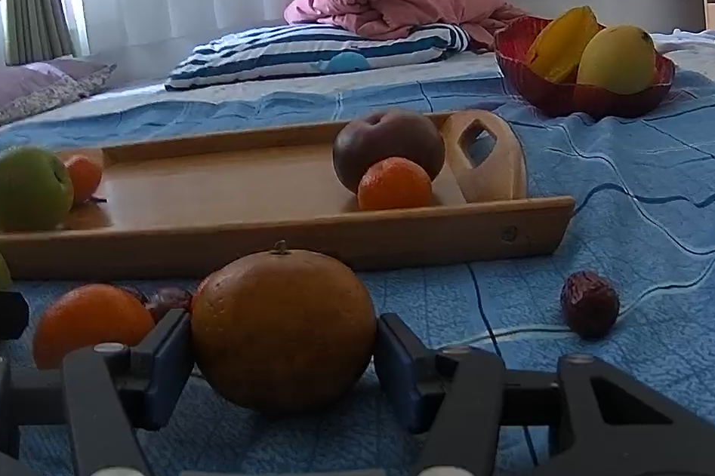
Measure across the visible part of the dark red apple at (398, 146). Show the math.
Real size: about 6.4 cm
Opposite edges: (333, 157), (441, 140)
Apparent size = sqrt((441 - 333)^2 + (157 - 140)^2) = 109 px
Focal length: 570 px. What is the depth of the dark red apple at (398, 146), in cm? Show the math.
Depth = focal length * real size / apparent size = 570 * 6.4 / 109 = 33.5 cm
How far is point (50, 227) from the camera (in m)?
0.330
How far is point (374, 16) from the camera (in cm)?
126.1
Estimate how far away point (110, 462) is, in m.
0.061
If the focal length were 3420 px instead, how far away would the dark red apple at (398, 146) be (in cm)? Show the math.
Depth = focal length * real size / apparent size = 3420 * 6.4 / 109 = 200.8 cm
